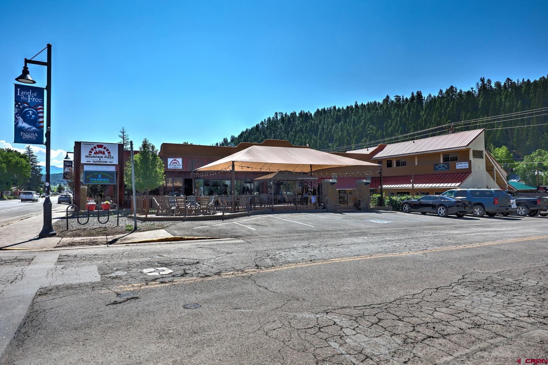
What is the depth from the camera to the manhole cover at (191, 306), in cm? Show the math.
Edges: (183, 305), (200, 305)
True span across the line of sight ≈ 25.7 cm
Span in pixels = 200 − 183 = 17 px
Focal length ≈ 330 px
Distance from the camera = focal length × true span / span in pixels = 330 × 25.7 / 17 = 498.9 cm
